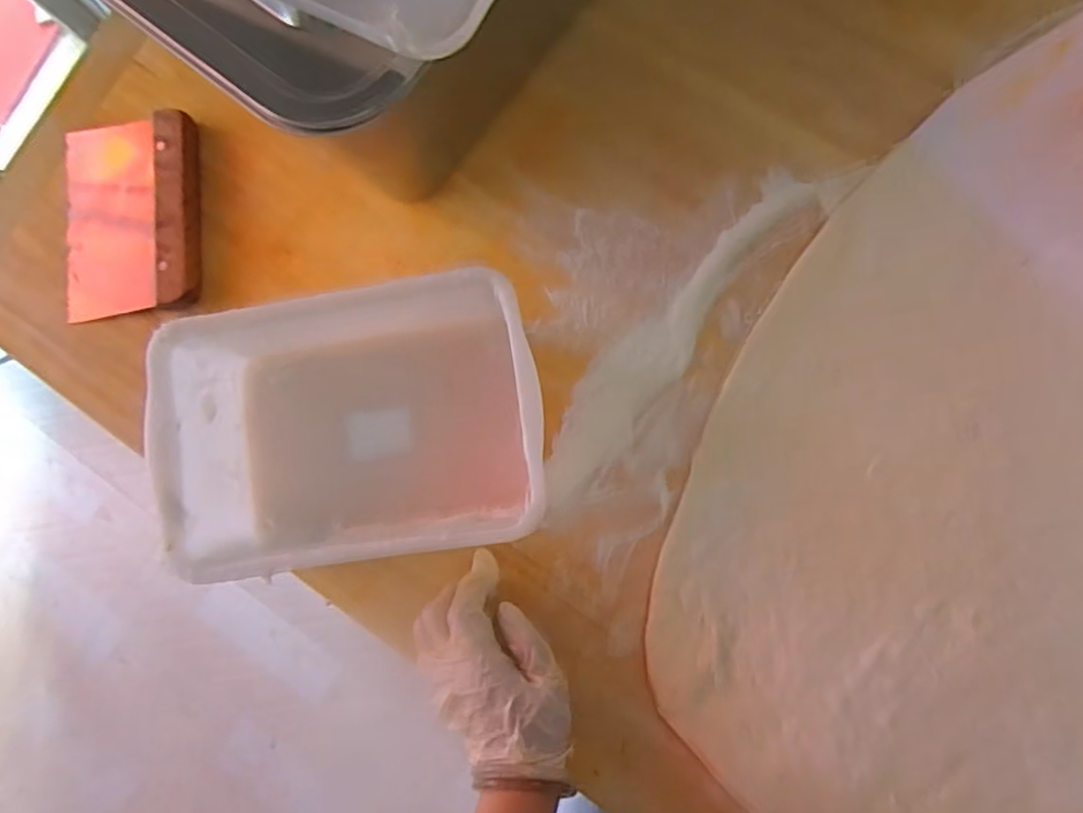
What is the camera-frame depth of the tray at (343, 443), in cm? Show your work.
Edge pixels: (146, 461), (541, 390)
True size across the line of sight ≈ 25.0 cm
Size in the image = √((541 - 146)² + (461 - 390)²) = 401 px
Focal length ≈ 680 px
Distance = focal length · true size / size in the image = 680 · 25.0 / 401 = 42.4 cm
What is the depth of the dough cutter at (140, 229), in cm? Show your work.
Edge pixels: (133, 121), (135, 313)
True size across the line of sight ≈ 14.0 cm
Size in the image = √((135 - 133)² + (313 - 121)²) = 192 px
Distance = focal length · true size / size in the image = 680 · 14.0 / 192 = 49.6 cm
